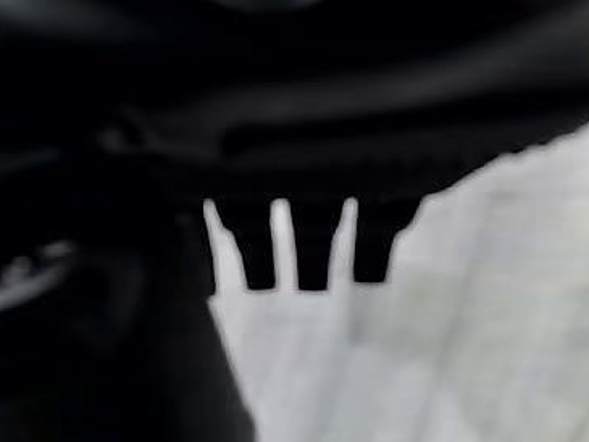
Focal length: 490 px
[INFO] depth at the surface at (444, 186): 0.083 m
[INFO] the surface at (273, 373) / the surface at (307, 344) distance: 0.062 m
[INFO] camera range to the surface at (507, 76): 0.065 m
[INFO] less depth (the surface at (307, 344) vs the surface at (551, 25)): the surface at (551, 25)
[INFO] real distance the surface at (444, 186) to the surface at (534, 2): 0.030 m
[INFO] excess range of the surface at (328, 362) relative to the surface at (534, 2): 0.552 m
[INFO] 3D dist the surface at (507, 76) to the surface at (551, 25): 0.007 m
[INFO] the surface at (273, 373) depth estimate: 0.632 m
